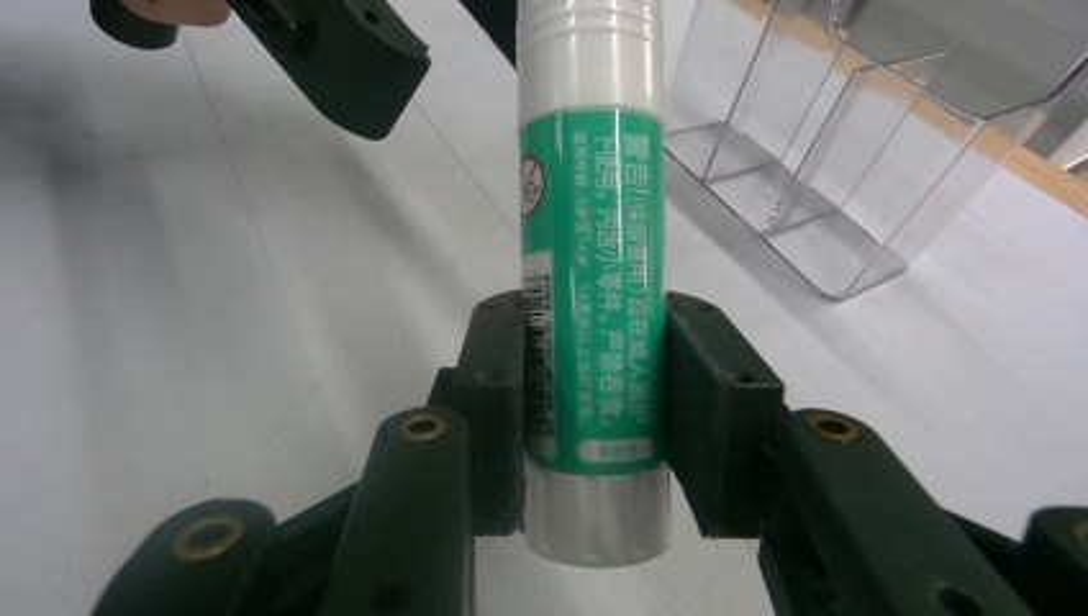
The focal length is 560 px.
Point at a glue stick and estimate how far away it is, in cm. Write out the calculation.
Position in the image: (586, 39)
Edges: (525, 284), (661, 281)
Size in the image = √((661 − 525)² + (284 − 281)²) = 136 px
True size ≈ 2.3 cm
Distance from the camera = focal length × true size ÷ size in the image = 560 × 2.3 ÷ 136 = 9.5 cm
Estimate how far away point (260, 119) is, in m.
0.258
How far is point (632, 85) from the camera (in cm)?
9.0
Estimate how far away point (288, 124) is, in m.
0.259
